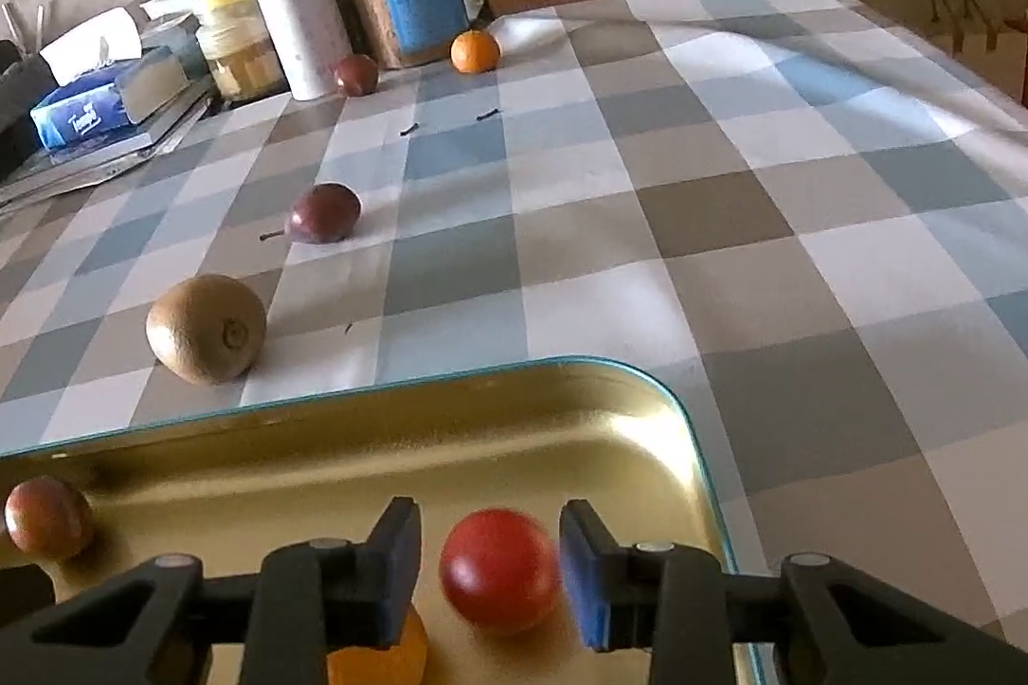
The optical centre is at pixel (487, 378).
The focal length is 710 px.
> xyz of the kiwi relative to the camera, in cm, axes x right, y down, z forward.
(-12.2, -0.5, 28.6)
